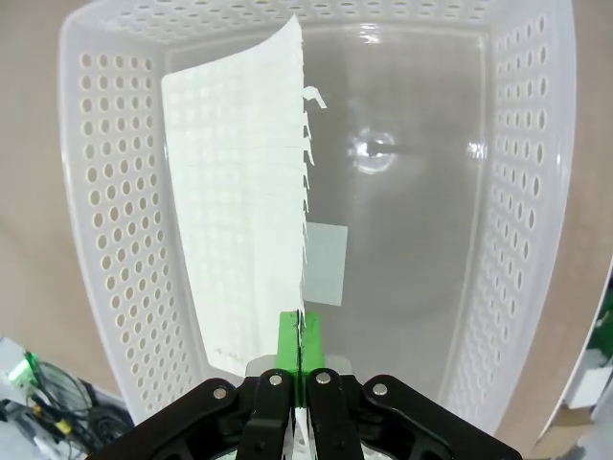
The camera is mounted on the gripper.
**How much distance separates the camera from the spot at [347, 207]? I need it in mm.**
I'd estimate 186 millimetres.

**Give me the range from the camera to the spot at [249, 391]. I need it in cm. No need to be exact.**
9 centimetres.

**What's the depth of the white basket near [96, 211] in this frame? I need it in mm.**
Close to 158 millimetres.

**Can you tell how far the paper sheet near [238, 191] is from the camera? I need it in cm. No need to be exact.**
It's roughly 20 centimetres from the lens.

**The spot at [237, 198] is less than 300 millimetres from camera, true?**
Yes.

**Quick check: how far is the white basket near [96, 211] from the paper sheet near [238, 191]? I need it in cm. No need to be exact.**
Close to 8 centimetres.

